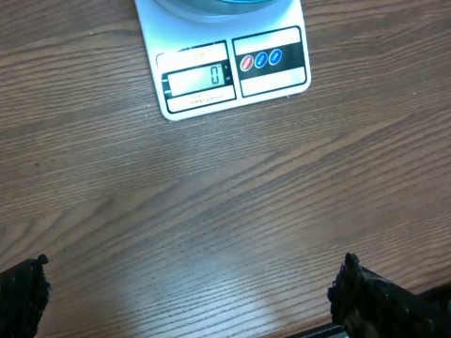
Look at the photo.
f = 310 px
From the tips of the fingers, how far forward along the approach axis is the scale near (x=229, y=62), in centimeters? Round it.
about 23 centimeters
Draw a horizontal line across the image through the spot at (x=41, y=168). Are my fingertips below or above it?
below
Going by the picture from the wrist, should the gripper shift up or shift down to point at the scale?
up
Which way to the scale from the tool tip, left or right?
right
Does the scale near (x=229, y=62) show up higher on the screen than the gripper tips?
yes
